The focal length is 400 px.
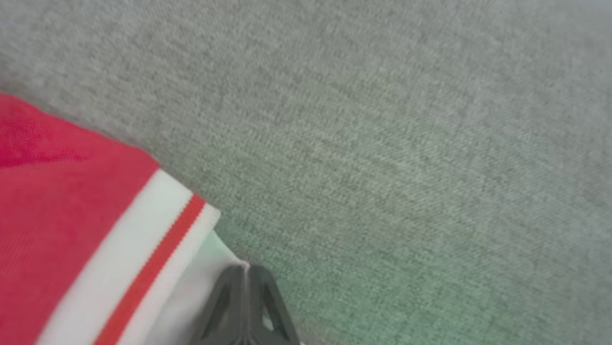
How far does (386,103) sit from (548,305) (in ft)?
0.215

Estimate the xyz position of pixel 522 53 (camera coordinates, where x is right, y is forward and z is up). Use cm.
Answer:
(5.9, 12.3, 3.2)

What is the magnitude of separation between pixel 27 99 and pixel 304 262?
0.073 m

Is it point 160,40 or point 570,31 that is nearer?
point 160,40

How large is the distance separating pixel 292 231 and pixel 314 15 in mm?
55

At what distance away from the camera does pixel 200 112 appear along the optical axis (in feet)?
0.305

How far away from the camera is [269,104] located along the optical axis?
9.8cm

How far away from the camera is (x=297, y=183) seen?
94mm

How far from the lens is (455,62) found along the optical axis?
0.115m

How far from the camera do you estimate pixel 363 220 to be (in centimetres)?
9.7

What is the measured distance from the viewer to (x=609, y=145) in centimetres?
12.4

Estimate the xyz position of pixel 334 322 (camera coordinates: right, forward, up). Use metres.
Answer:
(0.006, 0.091, -0.034)

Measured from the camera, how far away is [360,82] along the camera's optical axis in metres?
0.105

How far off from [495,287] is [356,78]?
0.062 meters

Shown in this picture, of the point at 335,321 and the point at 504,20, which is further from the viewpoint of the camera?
the point at 504,20

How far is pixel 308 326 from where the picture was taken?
8.9cm

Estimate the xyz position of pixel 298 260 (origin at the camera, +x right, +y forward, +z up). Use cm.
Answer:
(-0.2, 9.1, -2.0)

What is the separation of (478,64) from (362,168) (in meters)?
0.045

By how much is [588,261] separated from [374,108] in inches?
2.73

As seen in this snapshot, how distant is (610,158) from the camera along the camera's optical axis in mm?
123
